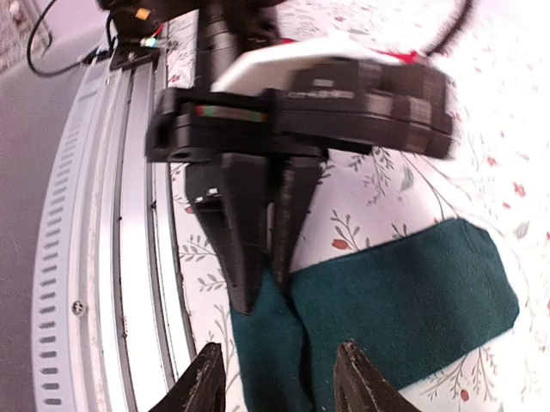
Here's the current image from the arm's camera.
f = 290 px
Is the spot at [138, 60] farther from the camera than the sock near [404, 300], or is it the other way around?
the spot at [138, 60]
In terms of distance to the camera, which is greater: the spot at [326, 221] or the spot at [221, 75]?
the spot at [326, 221]
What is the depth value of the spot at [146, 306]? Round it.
6 inches
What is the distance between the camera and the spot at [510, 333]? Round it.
5 inches
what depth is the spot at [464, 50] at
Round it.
13 inches
